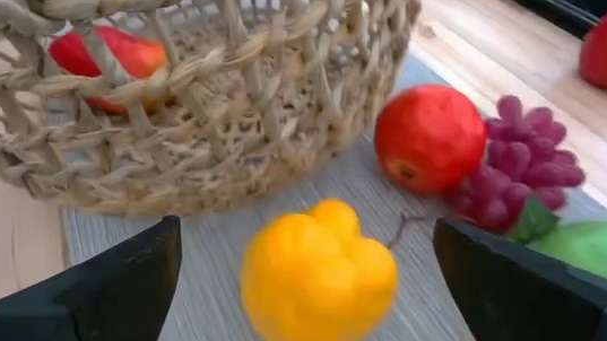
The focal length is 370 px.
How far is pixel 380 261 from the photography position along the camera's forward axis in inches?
6.74

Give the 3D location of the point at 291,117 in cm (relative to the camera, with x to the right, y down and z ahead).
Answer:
(-0.6, -2.5, 17.3)

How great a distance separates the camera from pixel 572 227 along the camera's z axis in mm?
208

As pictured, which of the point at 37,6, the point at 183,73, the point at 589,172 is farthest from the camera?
the point at 589,172

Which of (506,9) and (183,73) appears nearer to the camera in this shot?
(183,73)

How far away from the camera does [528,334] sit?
0.249ft

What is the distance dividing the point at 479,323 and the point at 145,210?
0.514 ft

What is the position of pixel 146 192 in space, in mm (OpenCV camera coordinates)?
(-75, 11, 170)

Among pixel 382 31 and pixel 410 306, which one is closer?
pixel 382 31

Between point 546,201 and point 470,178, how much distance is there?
0.044 metres

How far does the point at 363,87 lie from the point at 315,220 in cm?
7.9

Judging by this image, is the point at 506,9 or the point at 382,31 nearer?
the point at 382,31

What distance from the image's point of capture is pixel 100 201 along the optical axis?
0.169 meters

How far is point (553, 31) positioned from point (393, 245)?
0.392m

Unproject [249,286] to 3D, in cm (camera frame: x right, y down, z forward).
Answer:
(-2.7, 5.7, 18.0)

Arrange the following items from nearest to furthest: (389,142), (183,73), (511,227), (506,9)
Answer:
(183,73)
(511,227)
(389,142)
(506,9)

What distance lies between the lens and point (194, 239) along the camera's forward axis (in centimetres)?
24.2

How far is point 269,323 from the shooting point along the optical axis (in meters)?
0.172

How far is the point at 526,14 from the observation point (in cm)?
48.8

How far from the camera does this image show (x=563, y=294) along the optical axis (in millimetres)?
68

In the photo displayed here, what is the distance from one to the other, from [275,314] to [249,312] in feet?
0.082

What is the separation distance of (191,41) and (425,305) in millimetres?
326

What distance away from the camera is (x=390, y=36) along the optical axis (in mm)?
200
